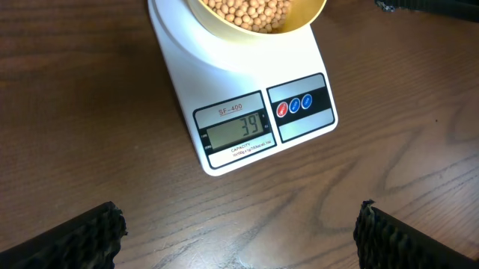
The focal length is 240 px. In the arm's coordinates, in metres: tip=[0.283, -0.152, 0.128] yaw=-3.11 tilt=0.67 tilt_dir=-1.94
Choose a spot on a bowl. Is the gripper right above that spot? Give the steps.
Bowl: pixel (223, 32)
Where the gripper would land: (197, 192)
Offset right in the picture ≈ 0.007 m
Offset up in the picture ≈ 0.119 m
Picture right, in the arm's axes = (cos(yaw), sin(yaw)) = (cos(-3.11), sin(-3.11)) = (-1.000, -0.032)
Picture up, in the arm's axes = (-sin(yaw), cos(yaw)) = (0.032, -1.000)
Move = offset right × picture right + offset up × picture up = 0.007 × (-1.000, -0.032) + 0.119 × (0.032, -1.000) = (-0.003, -0.119) m
New position = tip + move = (0.283, -0.152) + (-0.003, -0.119) = (0.280, -0.271) m
Length of the move = √((-0.003)² + (-0.119)²) = 0.119 m
Lined up (within 0.02 m)? 0.119 ≥ 0.02, so no
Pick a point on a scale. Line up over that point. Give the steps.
Scale: pixel (253, 89)
Where the gripper would land: (197, 192)
Offset right in the picture ≈ 0.045 m
Offset up in the picture ≈ 0.095 m
Picture right, in the arm's axes = (cos(yaw), sin(yaw)) = (cos(-3.11), sin(-3.11)) = (-1.000, -0.032)
Picture up, in the arm's axes = (-sin(yaw), cos(yaw)) = (0.032, -1.000)
Move = offset right × picture right + offset up × picture up = 0.045 × (-1.000, -0.032) + 0.095 × (0.032, -1.000) = (-0.042, -0.096) m
New position = tip + move = (0.283, -0.152) + (-0.042, -0.096) = (0.241, -0.248) m
Length of the move = √((-0.042)² + (-0.096)²) = 0.105 m
Lined up already (within 0.02 m)? 0.105 ≥ 0.02, so no
